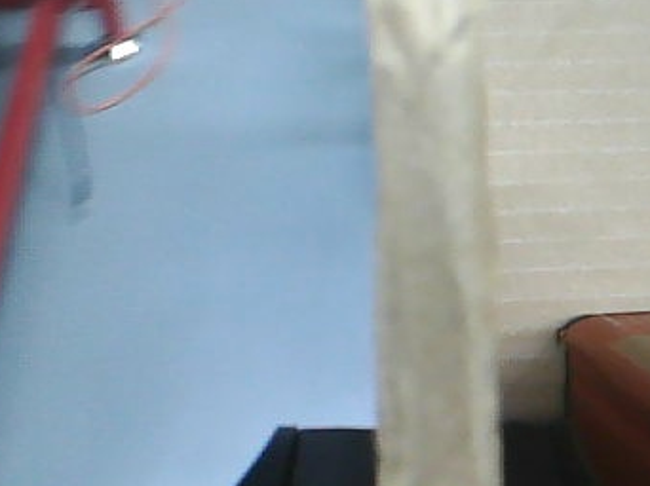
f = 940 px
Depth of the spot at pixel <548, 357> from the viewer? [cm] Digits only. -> 25.9
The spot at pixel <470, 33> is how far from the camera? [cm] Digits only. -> 7.2
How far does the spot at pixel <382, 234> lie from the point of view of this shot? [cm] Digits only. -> 7.4
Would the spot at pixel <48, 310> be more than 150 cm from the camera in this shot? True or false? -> False.
